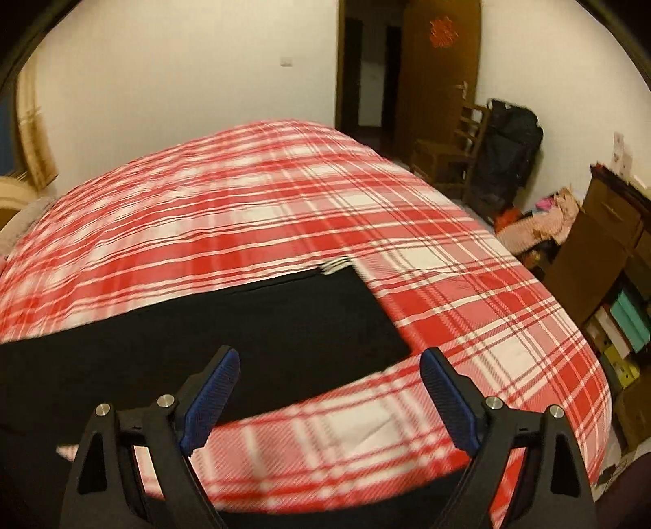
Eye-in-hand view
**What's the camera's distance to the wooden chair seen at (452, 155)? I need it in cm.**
Somewhere near 150.1cm.

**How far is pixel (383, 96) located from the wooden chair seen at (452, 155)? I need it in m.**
Around 2.586m, point to point.

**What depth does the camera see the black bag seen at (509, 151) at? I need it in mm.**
Roughly 1175mm from the viewpoint.

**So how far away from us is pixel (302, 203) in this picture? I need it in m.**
0.408m from the camera.

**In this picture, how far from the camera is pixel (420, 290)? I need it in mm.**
Looks like 264mm.

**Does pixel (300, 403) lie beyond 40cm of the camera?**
no

